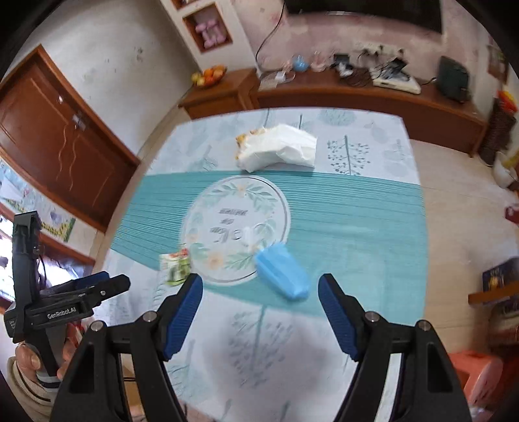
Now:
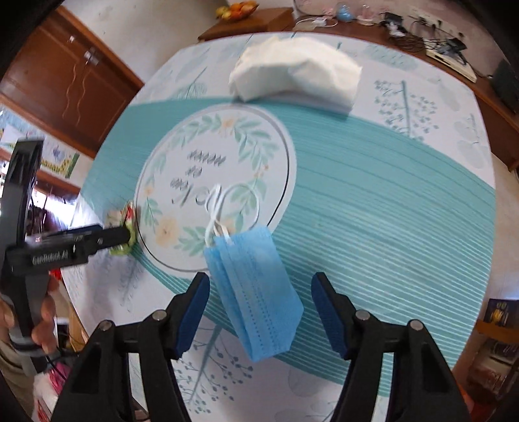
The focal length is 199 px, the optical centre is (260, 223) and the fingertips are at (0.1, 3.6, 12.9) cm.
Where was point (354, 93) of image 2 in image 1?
[314, 158]
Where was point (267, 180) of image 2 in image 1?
[275, 219]
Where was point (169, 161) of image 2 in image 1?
[205, 217]
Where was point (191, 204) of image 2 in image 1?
[230, 240]
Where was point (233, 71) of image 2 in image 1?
[240, 154]
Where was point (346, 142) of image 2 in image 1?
[314, 189]
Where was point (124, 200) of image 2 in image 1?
[169, 247]
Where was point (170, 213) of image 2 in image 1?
[215, 248]
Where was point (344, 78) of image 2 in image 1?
[307, 152]
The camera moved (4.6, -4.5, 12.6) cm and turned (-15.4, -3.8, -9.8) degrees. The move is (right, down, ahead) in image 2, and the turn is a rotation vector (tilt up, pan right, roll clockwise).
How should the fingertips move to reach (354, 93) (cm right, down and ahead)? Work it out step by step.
In image 1: (314, 158)
Lens distortion: too large to triangulate
Estimated depth ≈ 13.0 cm
Right of the camera ≈ 8.1 cm
Down from the camera ≈ -11.2 cm
Offset = (right, down, depth) - fingertips = (8.1, -11.2, 13.0) - (0.1, 3.6, 12.9) = (8.0, -14.8, 0.1) cm
Would closing now pinch that exact spot? no
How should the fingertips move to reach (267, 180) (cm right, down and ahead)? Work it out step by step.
In image 1: (275, 219)
Lens distortion: small
With the camera's turn undone = (275, 219) rotated by (15.4, 3.8, 9.8) degrees = (294, 168)
Disparity in x = 294 - 267 = 27 px
Pixels from centre = 294 - 260 = 34 px
Depth = (focal length · move right - pixels from centre · move ahead) / disparity = (199 · 4.6 - 34 · 12.6) / 27 = (915.4 - 428.4) / 27 = 487 / 27 = 18.0 cm
Right of the camera = (x - centre x) · depth / focal length = (267 - 260) · 18.0 / 199 = 0.6 cm
Down from the camera = (y - centre y) · depth / focal length = (180 - 223) · 18.0 / 199 = -3.9 cm
Offset = (right, down, depth) - fingertips = (0.6, -3.9, 18.0) - (0.1, 3.6, 12.9) = (0.5, -7.5, 5.1) cm
Would closing now pinch that exact spot? no
